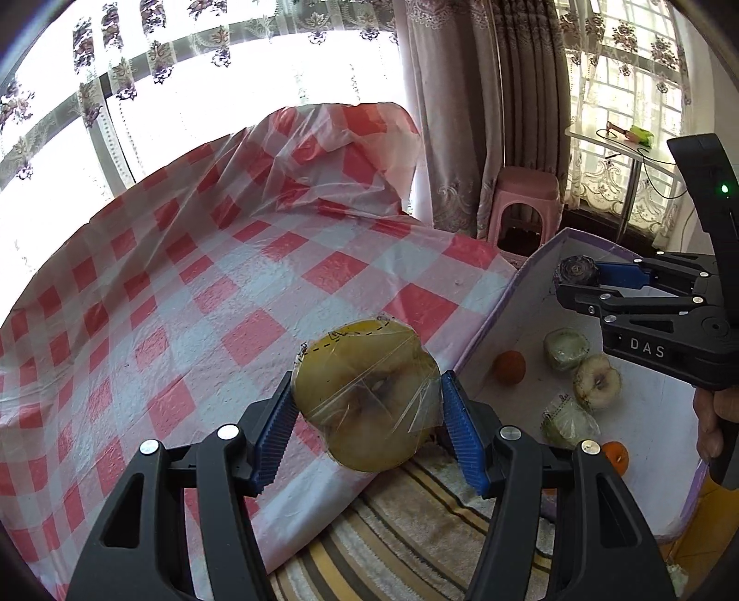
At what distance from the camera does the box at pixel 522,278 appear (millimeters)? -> 261
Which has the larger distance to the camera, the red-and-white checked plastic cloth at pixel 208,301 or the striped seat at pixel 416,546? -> red-and-white checked plastic cloth
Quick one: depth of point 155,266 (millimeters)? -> 419
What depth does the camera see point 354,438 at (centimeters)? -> 9.8
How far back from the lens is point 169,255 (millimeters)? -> 433
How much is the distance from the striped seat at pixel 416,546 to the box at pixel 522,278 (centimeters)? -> 25.4
